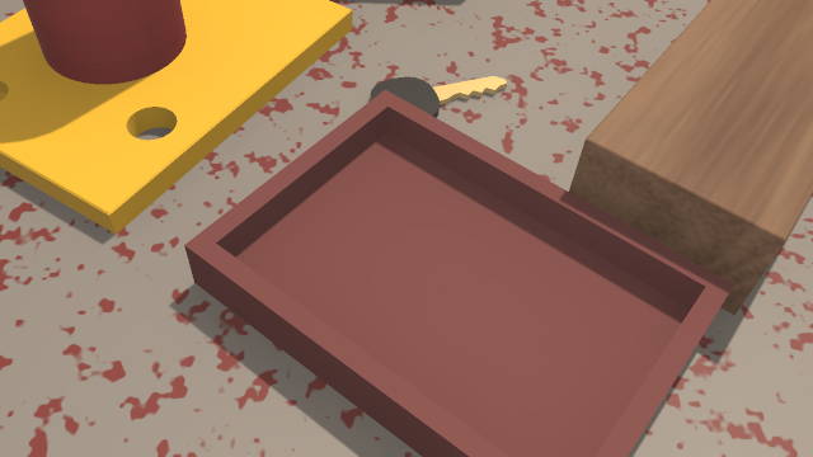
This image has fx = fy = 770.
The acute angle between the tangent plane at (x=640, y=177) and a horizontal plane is 90 deg.
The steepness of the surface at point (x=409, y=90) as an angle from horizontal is 0 deg.
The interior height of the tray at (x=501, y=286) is 1.0 cm.
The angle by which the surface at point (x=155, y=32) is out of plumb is 0 deg.
